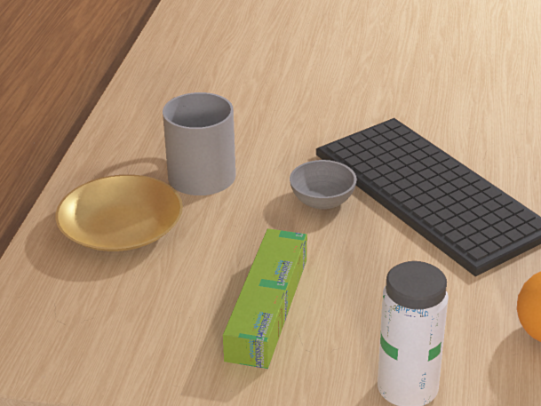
<question>What's the distance to the box at (265, 299) from the camera position in cm? Round it. Leave out the unit.</question>
<answer>115</answer>
<question>Report the point-to-point distance between the box at (265, 299) and the bowl at (322, 183). I need it in cm. Round it. Leave out the unit.</question>
<answer>26</answer>
<question>In three-dimensional space, how far apart are the spot at pixel (324, 271) and the keyboard at (439, 196) in cm? Round it. Leave out the unit.</question>
<answer>18</answer>
<question>camera to the keyboard at (439, 196) longer than camera to the spot at pixel (390, 272)?</question>
<answer>Yep.</answer>
<question>How far back from the lens is the bowl at (322, 183) in cm? Round it. Leave out the unit.</question>
<answer>137</answer>
<question>For this image, is the spot at pixel (525, 122) less than 350 cm away from the camera?</question>
<answer>Yep.</answer>
<question>Distance from camera to the spot at pixel (193, 266): does it exceed 200 cm?</question>
<answer>Nope.</answer>
<question>Compute the norm of the vector from the spot at pixel (193, 266) to the spot at pixel (463, 214). I need it in cm. Round it. Leave out the unit.</question>
<answer>32</answer>
